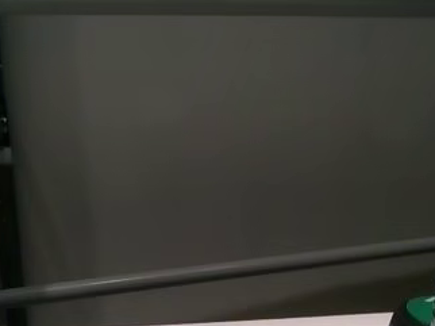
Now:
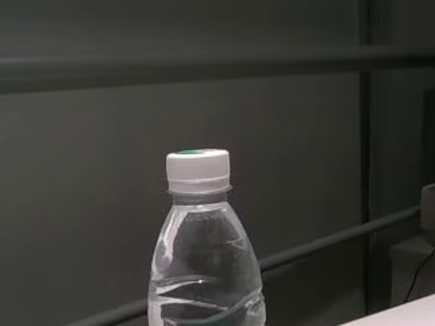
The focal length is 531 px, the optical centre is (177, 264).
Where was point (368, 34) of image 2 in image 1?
out of view
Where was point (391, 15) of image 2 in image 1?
out of view
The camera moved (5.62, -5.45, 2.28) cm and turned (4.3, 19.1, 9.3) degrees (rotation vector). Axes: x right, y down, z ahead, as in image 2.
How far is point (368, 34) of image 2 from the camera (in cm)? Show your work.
In image 1: out of view, so can't triangulate
Depth ≈ 121.9 cm
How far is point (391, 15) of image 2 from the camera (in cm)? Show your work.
In image 1: out of view, so can't triangulate
Depth ≈ 124.9 cm
